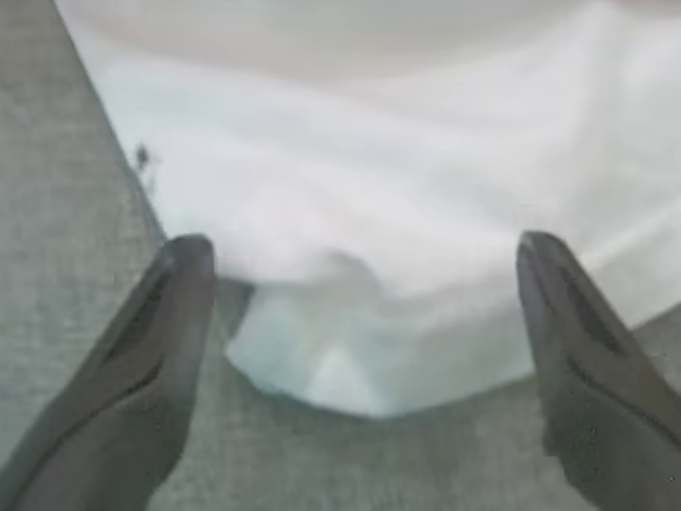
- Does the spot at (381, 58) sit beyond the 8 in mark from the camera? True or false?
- false
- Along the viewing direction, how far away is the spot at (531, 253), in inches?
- From where the picture was taken, the spot at (531, 253) is about 3.9 in away.
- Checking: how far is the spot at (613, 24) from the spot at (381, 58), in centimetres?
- The direct distance between the spot at (613, 24) and the spot at (381, 58) works out to 4.2 cm.
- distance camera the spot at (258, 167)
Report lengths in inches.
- The camera sees the spot at (258, 167) at a depth of 4.6 in.
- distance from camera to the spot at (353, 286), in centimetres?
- Looking through the camera, the spot at (353, 286) is about 10.9 cm away.
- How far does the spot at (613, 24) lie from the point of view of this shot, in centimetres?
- The estimated depth of the spot at (613, 24) from the camera is 13.2 cm.
